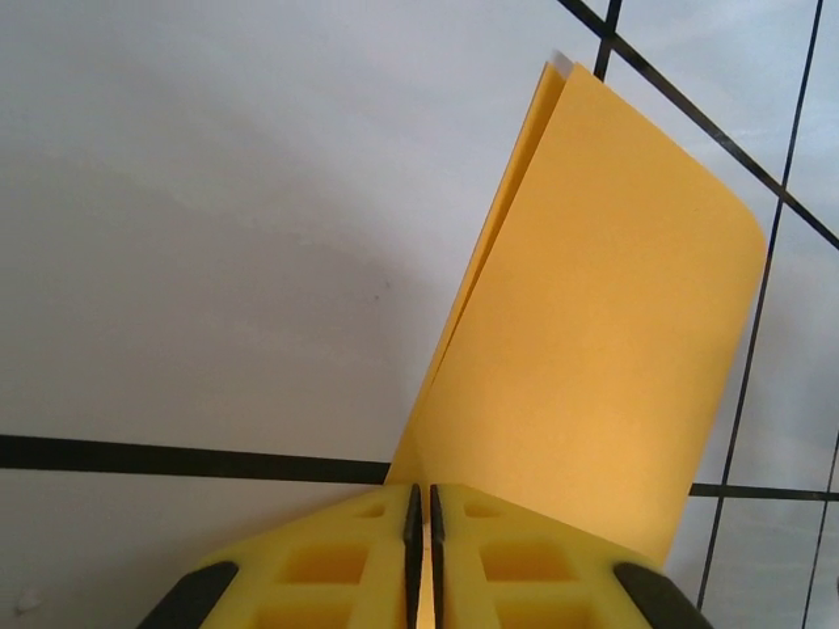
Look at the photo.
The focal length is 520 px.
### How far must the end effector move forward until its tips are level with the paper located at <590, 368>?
3.4 cm

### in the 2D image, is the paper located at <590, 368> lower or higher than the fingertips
Higher

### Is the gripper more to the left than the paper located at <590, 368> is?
Yes

